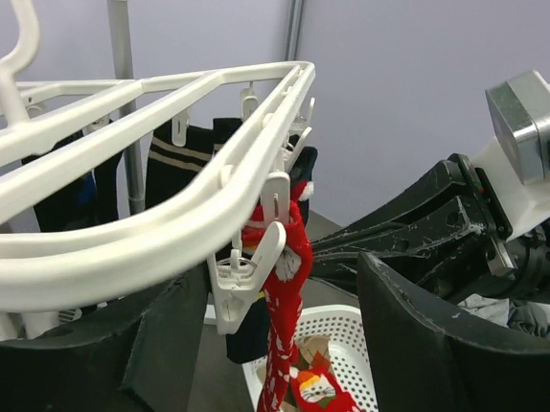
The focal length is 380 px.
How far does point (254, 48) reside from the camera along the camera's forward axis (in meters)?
0.827

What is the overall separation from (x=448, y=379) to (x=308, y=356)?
607mm

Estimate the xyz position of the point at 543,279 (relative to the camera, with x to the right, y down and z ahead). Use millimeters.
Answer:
(172, 47, 234)

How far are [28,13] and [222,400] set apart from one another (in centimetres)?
53.7

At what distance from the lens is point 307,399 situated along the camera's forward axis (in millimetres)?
550

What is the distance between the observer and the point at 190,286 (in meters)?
0.124

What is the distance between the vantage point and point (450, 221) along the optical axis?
0.206 m

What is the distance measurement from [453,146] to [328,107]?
0.305m

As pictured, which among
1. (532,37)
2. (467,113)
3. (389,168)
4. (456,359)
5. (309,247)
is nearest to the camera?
(456,359)

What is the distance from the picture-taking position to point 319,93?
2.992ft

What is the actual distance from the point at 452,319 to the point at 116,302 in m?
0.081

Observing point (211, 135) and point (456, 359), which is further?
point (211, 135)

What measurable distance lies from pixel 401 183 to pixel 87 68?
666mm

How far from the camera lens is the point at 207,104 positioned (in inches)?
31.35

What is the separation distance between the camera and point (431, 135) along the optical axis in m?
0.780

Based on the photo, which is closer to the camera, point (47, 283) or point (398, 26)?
point (47, 283)

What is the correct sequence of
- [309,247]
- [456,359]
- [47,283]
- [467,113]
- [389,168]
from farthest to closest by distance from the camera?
[389,168] > [467,113] > [309,247] > [47,283] > [456,359]

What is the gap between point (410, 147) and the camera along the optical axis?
0.817 m

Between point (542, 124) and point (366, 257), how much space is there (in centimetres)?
10.4

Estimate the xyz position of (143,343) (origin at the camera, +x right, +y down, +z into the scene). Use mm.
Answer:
(-30, 31, 84)

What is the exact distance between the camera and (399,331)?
0.300 ft

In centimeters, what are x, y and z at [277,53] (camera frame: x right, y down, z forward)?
(0.6, -36.1, 88.9)
